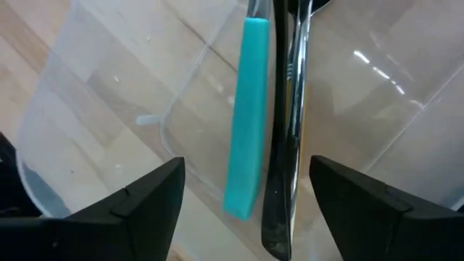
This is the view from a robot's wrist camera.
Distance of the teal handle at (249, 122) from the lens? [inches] 4.3 inches.
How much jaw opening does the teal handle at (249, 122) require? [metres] 0.015 metres.
